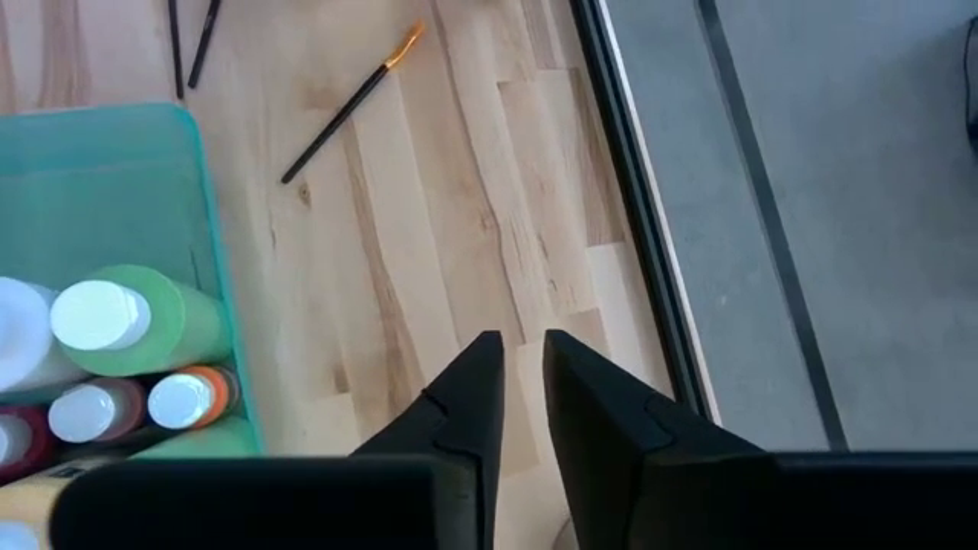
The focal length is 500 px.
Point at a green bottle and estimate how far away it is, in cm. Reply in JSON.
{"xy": [138, 326], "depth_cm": 20.3}
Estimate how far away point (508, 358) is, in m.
0.408
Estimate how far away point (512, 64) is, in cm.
45.5
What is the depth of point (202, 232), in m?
0.357
